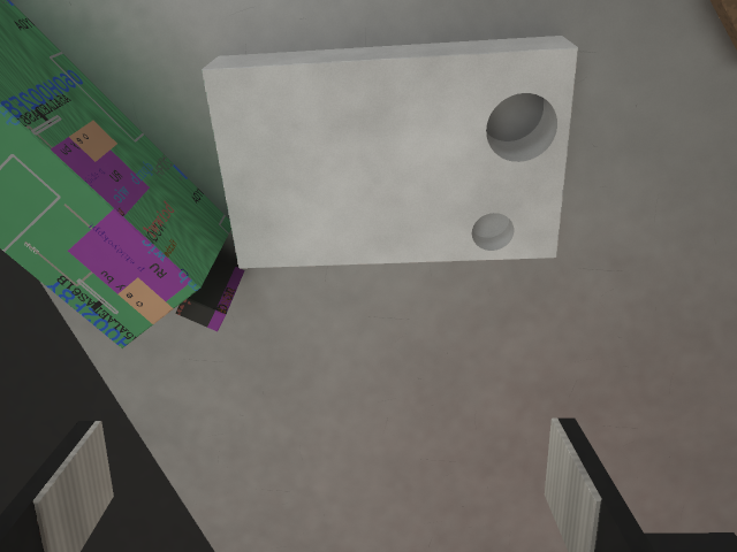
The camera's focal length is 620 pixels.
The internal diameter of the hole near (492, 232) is 26 mm.
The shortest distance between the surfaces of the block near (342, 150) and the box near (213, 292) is 23 mm.
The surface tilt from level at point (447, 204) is 0°.
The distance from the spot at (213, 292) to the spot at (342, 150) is 132 mm.
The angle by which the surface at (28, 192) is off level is 0°.
